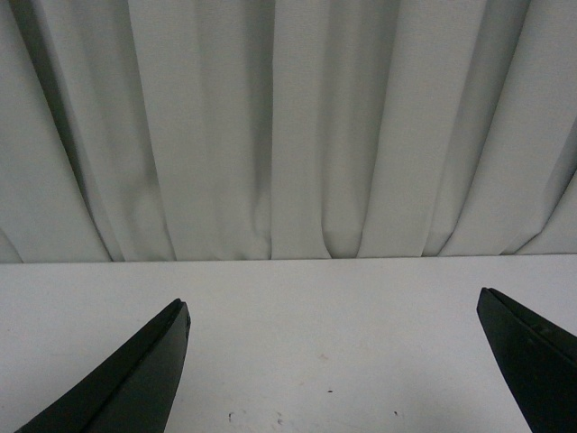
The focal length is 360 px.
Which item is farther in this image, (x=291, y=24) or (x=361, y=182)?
(x=361, y=182)

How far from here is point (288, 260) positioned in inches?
21.16

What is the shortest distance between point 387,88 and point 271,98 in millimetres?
125

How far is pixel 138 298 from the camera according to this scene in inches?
18.65

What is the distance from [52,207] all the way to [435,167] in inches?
19.53

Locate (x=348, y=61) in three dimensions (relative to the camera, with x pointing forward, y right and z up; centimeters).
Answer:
(37.7, 6.3, 16.8)

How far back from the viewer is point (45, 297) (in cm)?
47.6

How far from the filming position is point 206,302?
1.527 ft

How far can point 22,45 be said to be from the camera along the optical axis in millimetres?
371

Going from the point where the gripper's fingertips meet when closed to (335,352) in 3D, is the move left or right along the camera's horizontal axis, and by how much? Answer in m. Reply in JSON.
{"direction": "right", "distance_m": 0.044}

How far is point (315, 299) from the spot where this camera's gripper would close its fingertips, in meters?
0.378

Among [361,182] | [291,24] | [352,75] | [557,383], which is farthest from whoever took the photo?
[361,182]

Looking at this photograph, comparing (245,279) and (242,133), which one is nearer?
(242,133)

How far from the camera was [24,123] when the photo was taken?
0.407 metres

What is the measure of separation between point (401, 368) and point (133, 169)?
0.389 metres

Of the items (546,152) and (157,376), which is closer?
(157,376)

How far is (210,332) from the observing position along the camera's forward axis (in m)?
0.422

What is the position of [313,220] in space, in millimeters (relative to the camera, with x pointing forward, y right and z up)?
(484, 33, 0)

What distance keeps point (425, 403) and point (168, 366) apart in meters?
0.334

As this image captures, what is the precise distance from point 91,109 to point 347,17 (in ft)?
0.948

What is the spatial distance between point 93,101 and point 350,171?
305 mm

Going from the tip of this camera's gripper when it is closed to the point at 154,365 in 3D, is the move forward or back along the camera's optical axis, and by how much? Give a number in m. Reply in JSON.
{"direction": "back", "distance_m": 0.021}

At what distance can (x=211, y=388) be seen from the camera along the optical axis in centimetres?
35.9

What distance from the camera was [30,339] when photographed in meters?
0.417

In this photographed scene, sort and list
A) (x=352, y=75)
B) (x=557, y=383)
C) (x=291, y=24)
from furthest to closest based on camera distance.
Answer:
(x=352, y=75), (x=291, y=24), (x=557, y=383)

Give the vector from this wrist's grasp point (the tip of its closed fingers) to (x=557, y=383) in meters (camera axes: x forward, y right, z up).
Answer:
(-0.026, 0.048, -0.011)

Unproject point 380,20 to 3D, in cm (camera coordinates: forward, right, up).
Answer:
(36.0, 9.2, 20.3)
